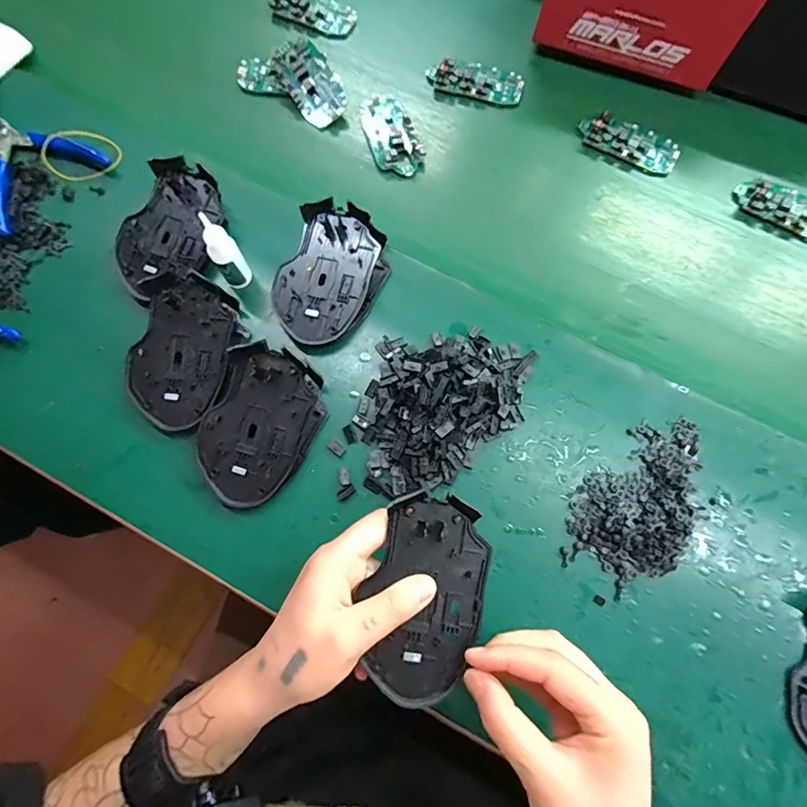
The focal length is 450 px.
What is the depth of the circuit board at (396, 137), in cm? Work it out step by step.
Edge pixels: (375, 96), (408, 178)
True size ≈ 8.7 cm
Apparent size = √((408 - 375)² + (178 - 96)²) = 88 px
Depth = focal length · true size / apparent size = 450 · 8.7 / 88 = 44.5 cm
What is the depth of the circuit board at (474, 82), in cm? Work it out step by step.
Edge pixels: (426, 70), (523, 93)
True size ≈ 10.2 cm
Apparent size = √((523 - 426)² + (93 - 70)²) = 100 px
Depth = focal length · true size / apparent size = 450 · 10.2 / 100 = 45.9 cm
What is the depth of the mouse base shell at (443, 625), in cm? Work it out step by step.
Edge pixels: (460, 500), (382, 694)
True size ≈ 12.5 cm
Apparent size = √((460 - 382)² + (694 - 500)²) = 209 px
Depth = focal length · true size / apparent size = 450 · 12.5 / 209 = 26.9 cm
